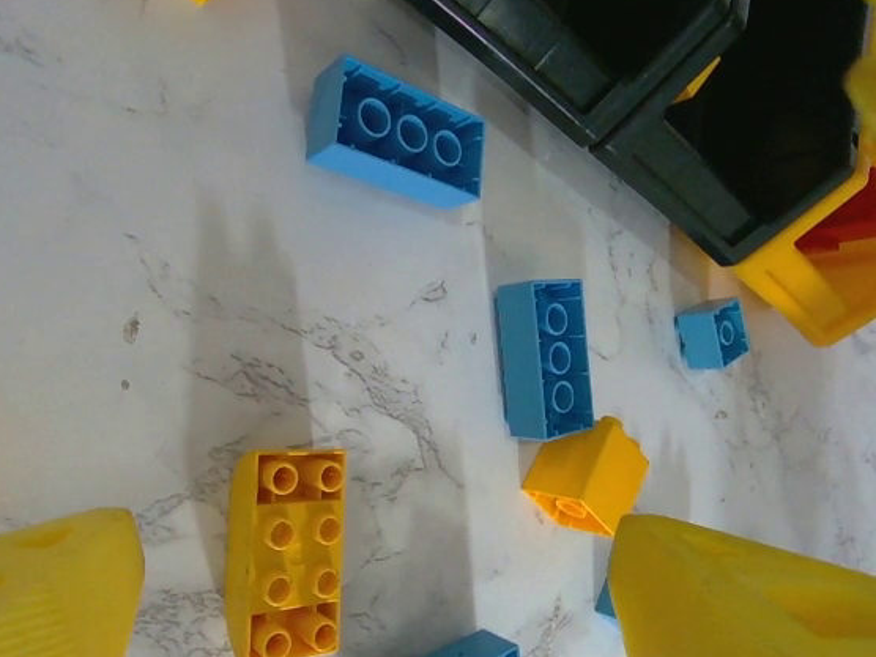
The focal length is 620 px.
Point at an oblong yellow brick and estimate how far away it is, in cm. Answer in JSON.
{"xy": [285, 556], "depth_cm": 18.4}
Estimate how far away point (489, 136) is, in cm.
26.5
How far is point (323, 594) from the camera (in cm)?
18.6
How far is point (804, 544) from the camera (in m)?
0.42
